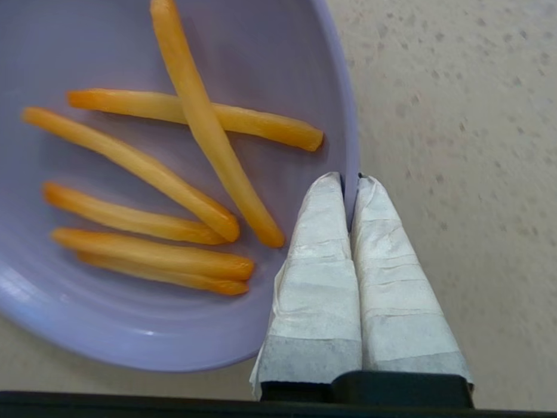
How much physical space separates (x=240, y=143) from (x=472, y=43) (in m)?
0.097

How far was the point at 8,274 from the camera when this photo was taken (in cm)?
20.3

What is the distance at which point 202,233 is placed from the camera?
17.9 centimetres

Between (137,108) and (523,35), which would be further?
(137,108)

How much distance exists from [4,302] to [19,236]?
34 mm

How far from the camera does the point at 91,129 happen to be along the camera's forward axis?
0.175 metres

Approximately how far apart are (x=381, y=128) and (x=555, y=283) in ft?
0.358

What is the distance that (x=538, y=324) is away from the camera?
17.6 centimetres

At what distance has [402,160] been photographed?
15.4cm

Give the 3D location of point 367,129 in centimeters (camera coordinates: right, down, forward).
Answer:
(3.5, -3.1, 15.0)

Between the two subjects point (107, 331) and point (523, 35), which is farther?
point (107, 331)

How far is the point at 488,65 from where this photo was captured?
0.135 metres

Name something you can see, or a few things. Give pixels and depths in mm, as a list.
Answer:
- speckled tabletop (521, 172): 149 mm

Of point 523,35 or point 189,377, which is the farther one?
point 189,377

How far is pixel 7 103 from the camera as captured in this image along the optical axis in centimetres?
18.0

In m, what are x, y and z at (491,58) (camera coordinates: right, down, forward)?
(0.077, -0.055, 0.134)

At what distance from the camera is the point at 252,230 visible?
0.168m

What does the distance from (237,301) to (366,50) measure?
12.3 centimetres
